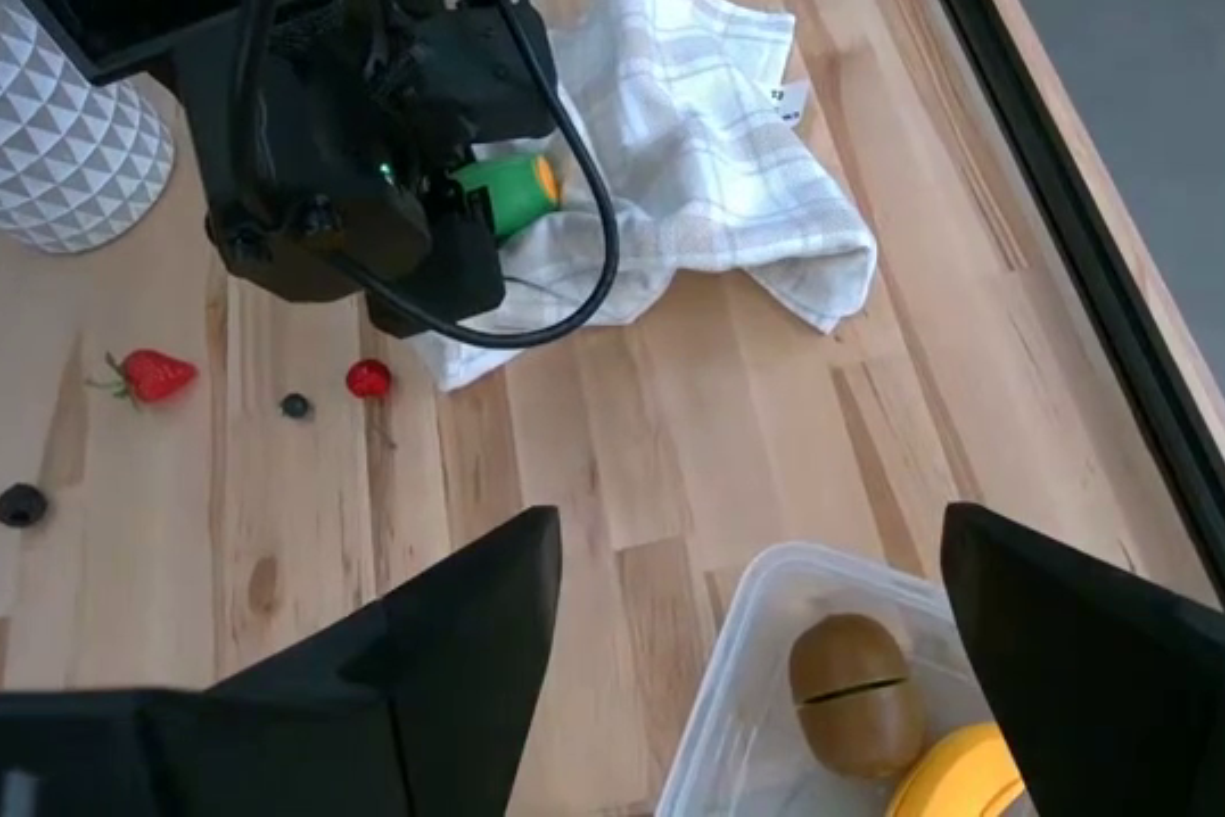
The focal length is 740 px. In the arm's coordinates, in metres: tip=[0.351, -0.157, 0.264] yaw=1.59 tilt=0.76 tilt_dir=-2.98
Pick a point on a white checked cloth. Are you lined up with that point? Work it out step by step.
White checked cloth: pixel (788, 101)
Going straight down, the gripper lands at: (786, 653)
Gap right in the picture ≈ 0.016 m
Gap up in the picture ≈ 0.330 m
Picture right, in the arm's axes = (cos(yaw), sin(yaw)) = (cos(1.59), sin(1.59)) = (-0.019, 1.000)
Picture up, in the arm's axes = (-sin(yaw), cos(yaw)) = (-1.000, -0.019)
Move = gap right · picture right + gap up · picture up = 0.016 · (-0.019, 1.000) + 0.330 · (-1.000, -0.019) = (-0.330, 0.010) m
Target = tip + move = (0.351, -0.157) + (-0.330, 0.010) = (0.021, -0.147) m
Distance to move = √((-0.330)² + 0.010²) = 0.330 m
Lined up (within 0.02 m)? 0.330 ≥ 0.02, so no
